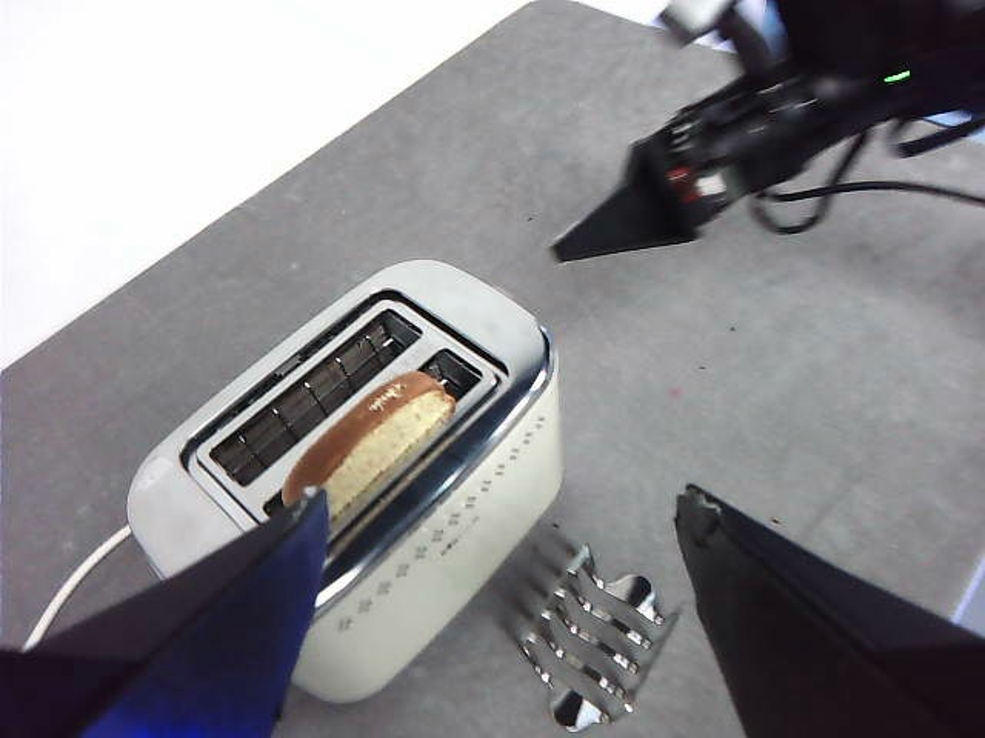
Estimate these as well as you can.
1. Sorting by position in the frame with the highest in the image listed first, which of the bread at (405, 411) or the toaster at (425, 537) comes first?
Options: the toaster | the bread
the bread
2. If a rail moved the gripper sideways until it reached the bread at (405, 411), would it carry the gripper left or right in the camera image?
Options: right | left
left
